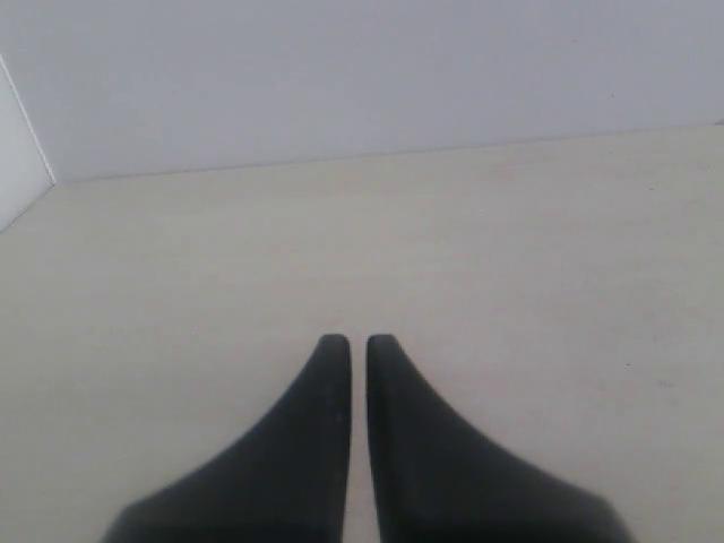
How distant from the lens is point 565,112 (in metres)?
0.639

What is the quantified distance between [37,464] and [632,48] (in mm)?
646

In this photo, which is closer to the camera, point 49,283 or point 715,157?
point 49,283

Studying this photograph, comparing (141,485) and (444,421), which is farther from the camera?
(141,485)

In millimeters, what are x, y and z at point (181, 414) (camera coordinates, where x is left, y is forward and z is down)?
(113, 356, 107)

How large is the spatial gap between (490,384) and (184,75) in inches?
17.53

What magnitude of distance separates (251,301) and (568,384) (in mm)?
243

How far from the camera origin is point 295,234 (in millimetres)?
533

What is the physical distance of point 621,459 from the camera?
302mm

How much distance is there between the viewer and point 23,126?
0.601 meters

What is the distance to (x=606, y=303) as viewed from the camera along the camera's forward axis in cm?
40.9

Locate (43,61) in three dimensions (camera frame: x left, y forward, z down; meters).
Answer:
(0.323, 0.575, -0.189)

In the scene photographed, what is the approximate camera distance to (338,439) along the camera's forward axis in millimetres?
77

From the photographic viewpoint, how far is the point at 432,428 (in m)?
0.079

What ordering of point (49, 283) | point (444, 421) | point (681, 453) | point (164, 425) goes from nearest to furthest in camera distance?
point (444, 421) < point (681, 453) < point (164, 425) < point (49, 283)

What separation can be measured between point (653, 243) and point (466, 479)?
0.469 metres

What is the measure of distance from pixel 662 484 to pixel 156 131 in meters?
0.569

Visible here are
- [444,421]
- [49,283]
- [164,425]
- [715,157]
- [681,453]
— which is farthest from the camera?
[715,157]

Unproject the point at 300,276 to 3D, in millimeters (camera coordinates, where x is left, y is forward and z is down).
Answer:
(51, 473, 26)

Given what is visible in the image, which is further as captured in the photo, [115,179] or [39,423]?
[115,179]

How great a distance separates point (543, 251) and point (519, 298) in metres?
0.069

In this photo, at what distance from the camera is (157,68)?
58.5cm

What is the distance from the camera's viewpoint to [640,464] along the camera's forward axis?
299 millimetres
